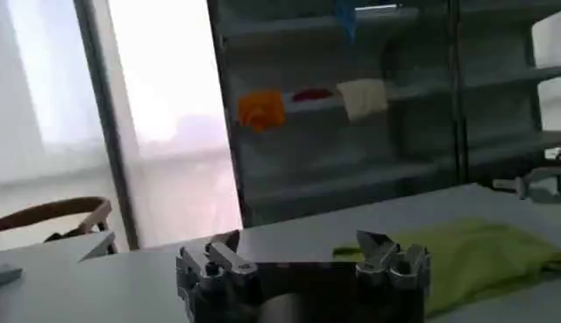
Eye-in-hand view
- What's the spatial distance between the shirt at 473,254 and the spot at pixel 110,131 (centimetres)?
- 179 cm.
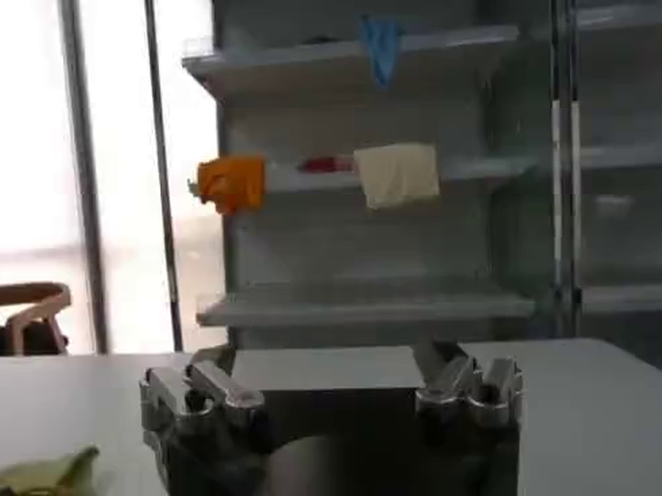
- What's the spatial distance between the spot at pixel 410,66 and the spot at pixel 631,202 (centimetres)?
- 72 cm.
